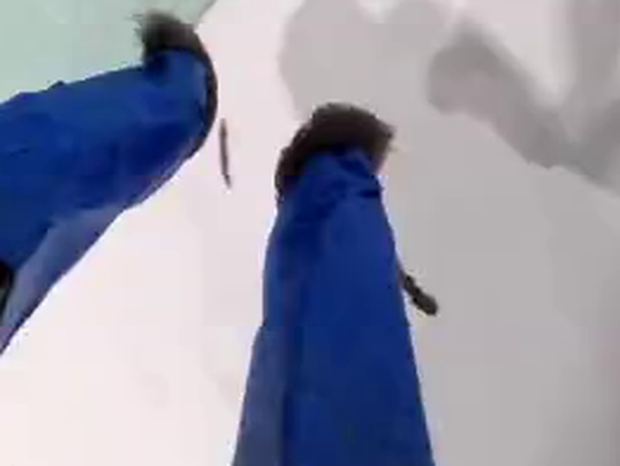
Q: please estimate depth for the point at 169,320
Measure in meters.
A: around 0.295 m
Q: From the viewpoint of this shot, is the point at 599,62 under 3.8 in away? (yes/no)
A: no
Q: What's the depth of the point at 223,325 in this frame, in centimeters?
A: around 28.2 cm
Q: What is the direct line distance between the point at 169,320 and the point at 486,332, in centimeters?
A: around 9.5 cm
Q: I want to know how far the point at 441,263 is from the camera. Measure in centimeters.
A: around 23.8 cm
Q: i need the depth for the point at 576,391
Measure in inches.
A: around 8.7 in
